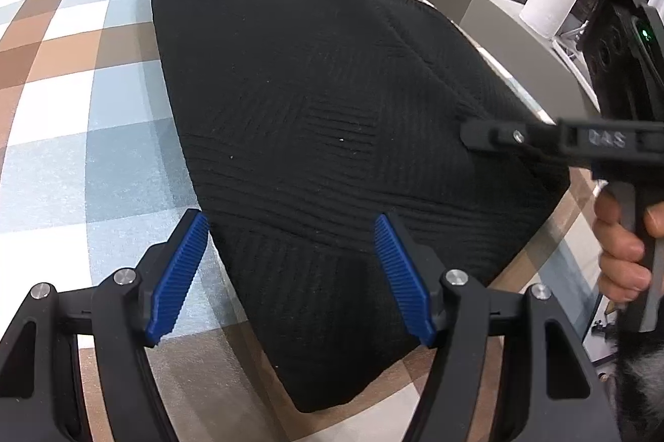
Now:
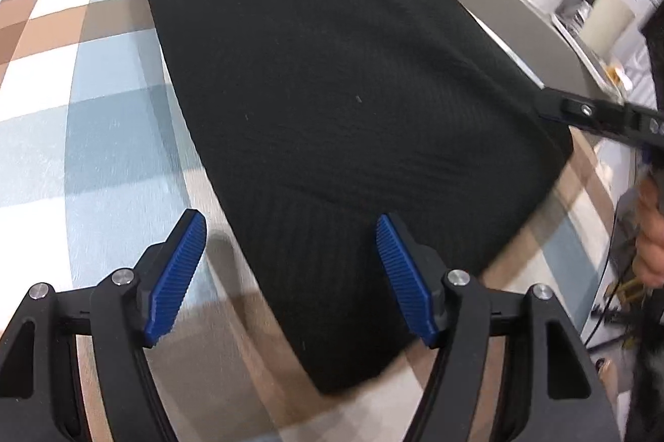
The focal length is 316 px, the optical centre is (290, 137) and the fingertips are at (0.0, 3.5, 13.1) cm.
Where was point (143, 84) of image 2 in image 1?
[152, 117]
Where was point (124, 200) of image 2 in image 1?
[147, 229]
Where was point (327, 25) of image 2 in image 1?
[332, 60]
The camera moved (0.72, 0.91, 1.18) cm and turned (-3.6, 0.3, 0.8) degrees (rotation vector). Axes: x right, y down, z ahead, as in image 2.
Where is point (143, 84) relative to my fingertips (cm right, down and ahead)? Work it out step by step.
Same point in image 1: (152, 117)
Lens distortion: too large to triangulate
Depth: about 20.3 cm
Right of the camera: about -10.3 cm
Down from the camera: about -3.7 cm
From the fingertips = (right, down, depth) - fingertips = (-10.3, -3.7, 20.3) - (0.0, 3.5, 13.1) = (-10.3, -7.2, 7.2) cm
Between the fingers? no
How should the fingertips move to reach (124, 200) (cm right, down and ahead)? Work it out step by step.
Same point in image 1: (147, 229)
Lens distortion: too large to triangulate
Depth: about 15.1 cm
Right of the camera: about -8.9 cm
Down from the camera: about 3.4 cm
From the fingertips = (right, down, depth) - fingertips = (-8.9, 3.4, 15.1) - (0.0, 3.5, 13.1) = (-8.9, -0.1, 2.0) cm
Between the fingers? no
